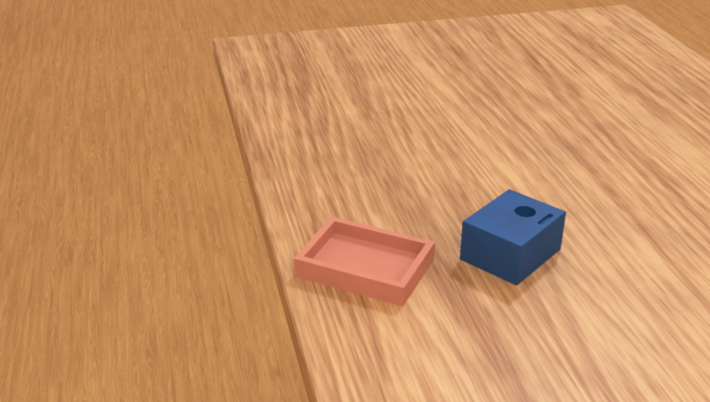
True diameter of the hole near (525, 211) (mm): 20
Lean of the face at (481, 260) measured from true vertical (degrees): 0
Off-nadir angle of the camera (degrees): 59
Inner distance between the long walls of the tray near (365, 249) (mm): 66
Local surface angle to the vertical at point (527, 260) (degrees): 0
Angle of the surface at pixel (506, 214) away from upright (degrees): 90
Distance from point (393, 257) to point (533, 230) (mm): 131
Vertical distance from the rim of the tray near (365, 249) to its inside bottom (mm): 14
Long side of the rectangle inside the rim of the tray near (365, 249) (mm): 94
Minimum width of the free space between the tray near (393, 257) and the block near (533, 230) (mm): 24
